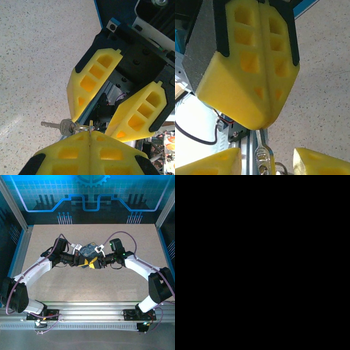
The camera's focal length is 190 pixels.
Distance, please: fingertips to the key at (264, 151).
Measured from the fingertips, the key at (264, 151) is 4 mm away.
